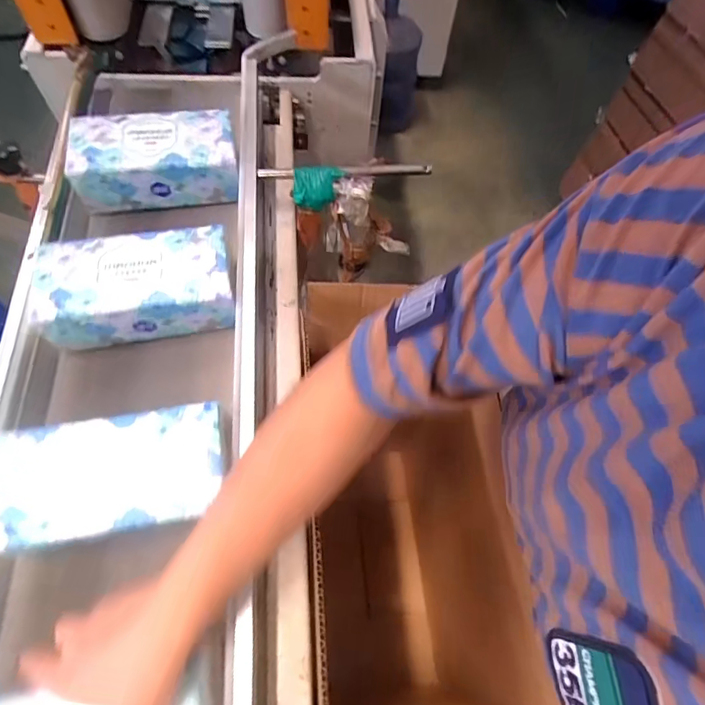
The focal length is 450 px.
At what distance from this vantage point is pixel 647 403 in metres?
0.193

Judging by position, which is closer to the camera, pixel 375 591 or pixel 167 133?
pixel 167 133

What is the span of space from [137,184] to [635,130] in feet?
4.401

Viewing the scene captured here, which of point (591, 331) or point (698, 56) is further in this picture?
point (698, 56)

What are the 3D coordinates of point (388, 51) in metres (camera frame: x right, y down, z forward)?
(0.117, -0.982, 1.472)

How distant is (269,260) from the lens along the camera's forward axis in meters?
0.514

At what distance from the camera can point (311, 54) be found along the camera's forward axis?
23.15 inches

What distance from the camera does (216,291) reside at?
1.354ft

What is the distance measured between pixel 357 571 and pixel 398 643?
11.7cm

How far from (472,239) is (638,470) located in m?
1.783

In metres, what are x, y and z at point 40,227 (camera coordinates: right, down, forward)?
(-0.307, -0.123, 0.443)

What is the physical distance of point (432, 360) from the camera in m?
0.256

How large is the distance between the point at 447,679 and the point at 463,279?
0.559m

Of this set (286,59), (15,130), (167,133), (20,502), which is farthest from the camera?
(15,130)

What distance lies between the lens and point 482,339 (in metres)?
0.237

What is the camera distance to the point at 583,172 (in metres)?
1.491

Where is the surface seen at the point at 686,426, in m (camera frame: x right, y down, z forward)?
(0.133, 0.030, 0.180)

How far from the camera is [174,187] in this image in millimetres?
495

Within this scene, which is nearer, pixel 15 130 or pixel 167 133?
pixel 167 133

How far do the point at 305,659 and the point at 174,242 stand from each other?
376 millimetres

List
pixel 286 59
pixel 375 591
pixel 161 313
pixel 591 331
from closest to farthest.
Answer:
pixel 591 331 → pixel 161 313 → pixel 286 59 → pixel 375 591

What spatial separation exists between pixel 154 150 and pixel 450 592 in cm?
65.4

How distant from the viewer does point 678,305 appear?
0.175 metres
